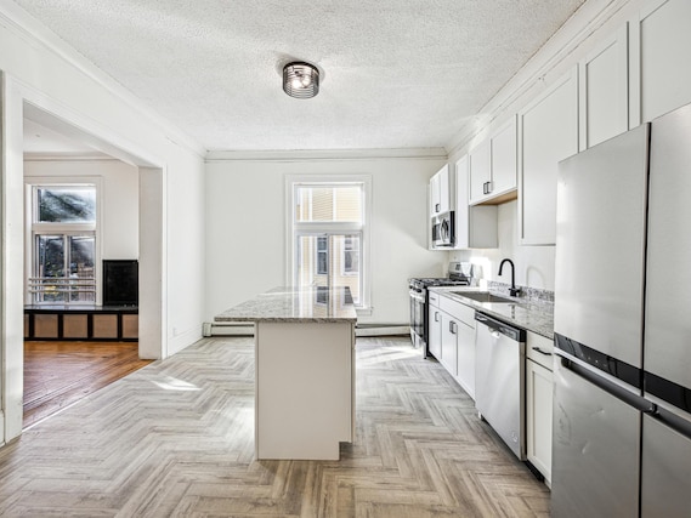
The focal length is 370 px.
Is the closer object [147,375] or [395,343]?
[147,375]

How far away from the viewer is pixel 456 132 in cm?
464

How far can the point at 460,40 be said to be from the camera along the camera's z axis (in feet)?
8.59

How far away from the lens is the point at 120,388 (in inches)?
128

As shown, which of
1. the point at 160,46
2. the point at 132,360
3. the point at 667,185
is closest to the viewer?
the point at 667,185

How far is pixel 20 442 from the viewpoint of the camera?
2277 millimetres

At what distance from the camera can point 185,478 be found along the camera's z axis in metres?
1.99

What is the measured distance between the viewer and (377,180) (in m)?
5.37

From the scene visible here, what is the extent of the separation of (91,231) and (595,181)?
6.26 m

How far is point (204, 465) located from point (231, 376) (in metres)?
1.56

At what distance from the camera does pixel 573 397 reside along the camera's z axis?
1.44 meters

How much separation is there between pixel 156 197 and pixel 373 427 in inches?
136

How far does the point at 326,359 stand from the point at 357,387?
1.37 m

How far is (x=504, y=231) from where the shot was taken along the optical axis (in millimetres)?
3744

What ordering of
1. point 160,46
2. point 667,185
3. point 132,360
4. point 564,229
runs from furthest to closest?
point 132,360 → point 160,46 → point 564,229 → point 667,185

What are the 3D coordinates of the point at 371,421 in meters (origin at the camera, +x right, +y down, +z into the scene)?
(0.18, 1.20, 2.71)

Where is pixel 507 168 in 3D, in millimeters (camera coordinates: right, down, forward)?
(1281, -726, 2960)

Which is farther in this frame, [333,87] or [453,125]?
[453,125]

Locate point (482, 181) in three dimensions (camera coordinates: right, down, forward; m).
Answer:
(1.27, -0.72, 3.45)

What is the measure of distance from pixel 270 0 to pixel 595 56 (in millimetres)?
1860

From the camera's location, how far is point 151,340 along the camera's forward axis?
4190 millimetres

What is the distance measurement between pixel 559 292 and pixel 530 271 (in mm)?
1769

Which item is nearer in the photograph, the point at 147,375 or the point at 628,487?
the point at 628,487
